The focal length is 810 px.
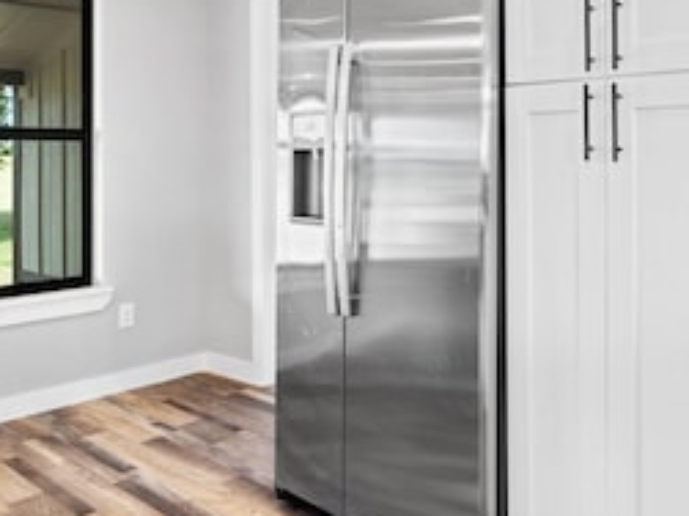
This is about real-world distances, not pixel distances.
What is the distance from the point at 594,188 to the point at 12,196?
3.14 meters

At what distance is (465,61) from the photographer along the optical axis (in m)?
2.20

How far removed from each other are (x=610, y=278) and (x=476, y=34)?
77 centimetres

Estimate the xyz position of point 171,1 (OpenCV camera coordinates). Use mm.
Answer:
(-911, -1407, 4480)

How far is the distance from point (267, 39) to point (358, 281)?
2.17m

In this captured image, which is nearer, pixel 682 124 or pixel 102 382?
pixel 682 124

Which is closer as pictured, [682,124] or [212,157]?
[682,124]

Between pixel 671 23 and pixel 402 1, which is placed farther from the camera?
pixel 402 1

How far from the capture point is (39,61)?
4223 millimetres

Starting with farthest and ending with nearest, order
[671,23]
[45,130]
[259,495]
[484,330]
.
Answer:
[45,130], [259,495], [484,330], [671,23]

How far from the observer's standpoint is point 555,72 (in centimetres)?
207

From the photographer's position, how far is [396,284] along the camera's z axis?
2.44 m

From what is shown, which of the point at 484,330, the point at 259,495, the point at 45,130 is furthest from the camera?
the point at 45,130

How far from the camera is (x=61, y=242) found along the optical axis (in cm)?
437

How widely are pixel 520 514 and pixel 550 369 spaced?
0.44 meters

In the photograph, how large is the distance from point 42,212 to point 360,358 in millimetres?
2375

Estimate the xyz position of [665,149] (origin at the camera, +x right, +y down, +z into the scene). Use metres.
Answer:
(0.78, -0.26, 1.85)

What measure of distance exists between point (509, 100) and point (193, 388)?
9.37 ft

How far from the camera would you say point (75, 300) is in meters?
4.29

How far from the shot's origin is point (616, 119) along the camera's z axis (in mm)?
1942

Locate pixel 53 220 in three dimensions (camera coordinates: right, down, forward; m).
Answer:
(-1.43, -0.21, 4.34)

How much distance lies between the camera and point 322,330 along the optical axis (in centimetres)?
271

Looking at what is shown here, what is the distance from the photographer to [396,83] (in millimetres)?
2386
